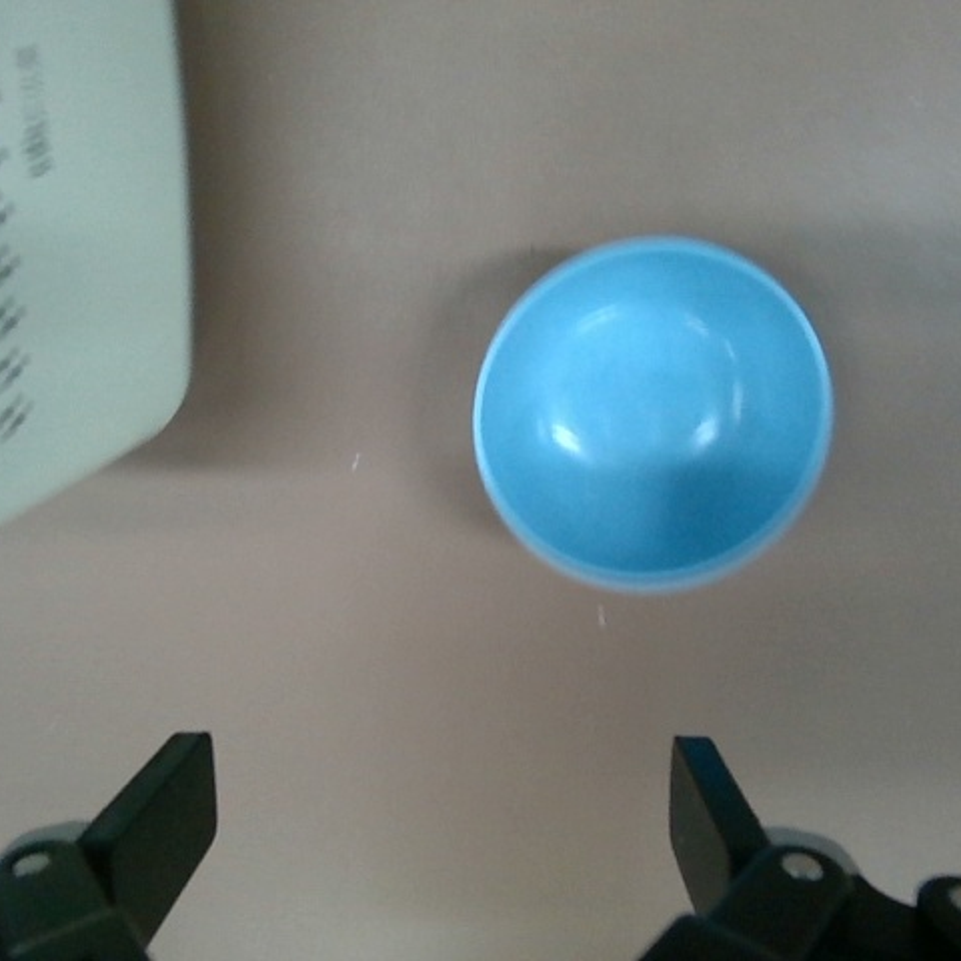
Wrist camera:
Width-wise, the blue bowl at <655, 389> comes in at 13.6 cm.
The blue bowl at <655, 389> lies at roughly 32.7 cm from the camera.
